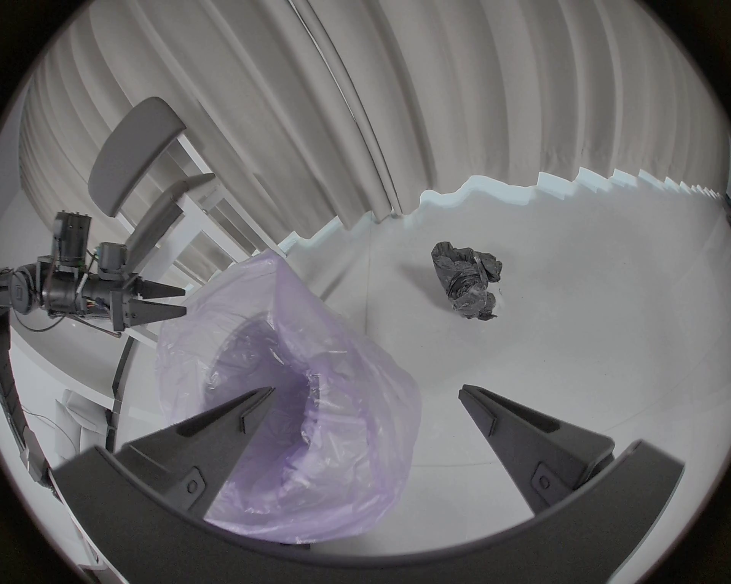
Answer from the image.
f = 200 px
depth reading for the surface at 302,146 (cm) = 45.1
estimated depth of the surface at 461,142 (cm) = 46.0
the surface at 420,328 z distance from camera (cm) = 41.0
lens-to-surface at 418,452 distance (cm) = 27.8
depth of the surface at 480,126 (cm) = 41.6
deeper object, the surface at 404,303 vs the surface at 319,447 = surface at 404,303
